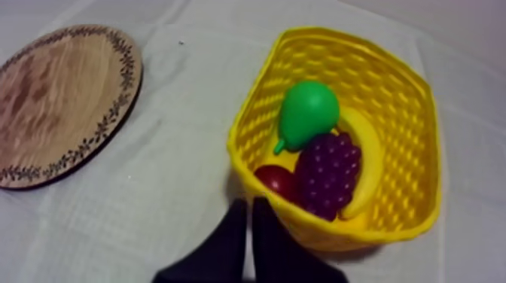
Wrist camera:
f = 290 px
<question>Is the pear small enough across to fit a 3.7 inches opening?</question>
<answer>Yes</answer>
<question>Depth reading at the banana? No need to be exact.</question>
<answer>~12 inches</answer>
<question>Report the point-to-point distance between the pear seen at column 308, row 111 and the banana seen at column 371, row 162. No need to be exact.</question>
<answer>~4 inches</answer>
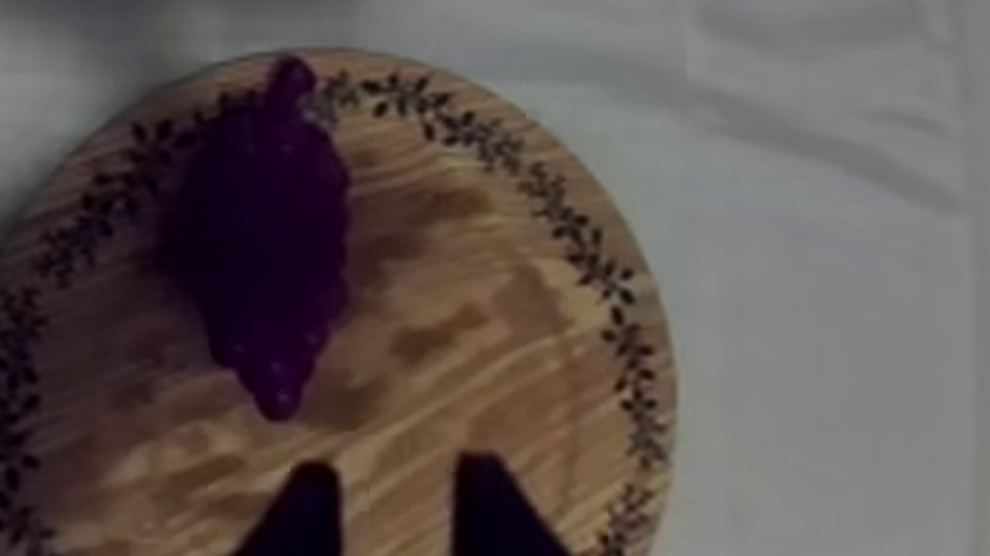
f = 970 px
<question>Depth reading at the grapes? No need to be exact.</question>
<answer>~13 inches</answer>
<question>Report the point-to-point distance between the grapes seen at column 266, row 256 and the board seen at column 495, row 368. No need to be exact.</question>
<answer>~5 inches</answer>
